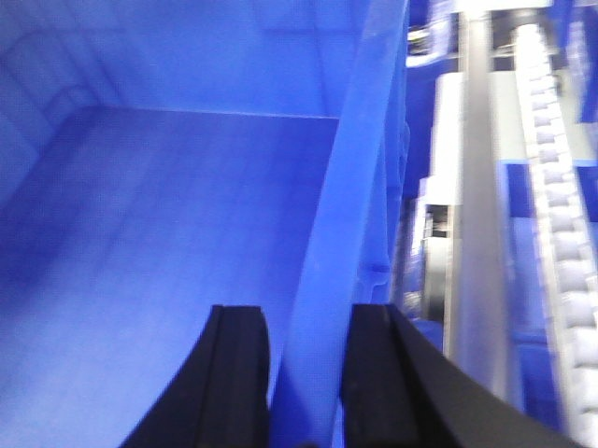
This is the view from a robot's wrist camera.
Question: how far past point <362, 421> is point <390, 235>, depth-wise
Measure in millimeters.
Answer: ~244 millimetres

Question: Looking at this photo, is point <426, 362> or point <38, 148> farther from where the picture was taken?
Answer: point <38, 148>

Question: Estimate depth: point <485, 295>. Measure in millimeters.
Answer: ~367 millimetres

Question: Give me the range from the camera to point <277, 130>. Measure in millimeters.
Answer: ~366 millimetres

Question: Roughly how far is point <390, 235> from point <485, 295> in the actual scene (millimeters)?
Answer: ~108 millimetres

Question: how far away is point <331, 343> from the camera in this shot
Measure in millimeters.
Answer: ~108 millimetres

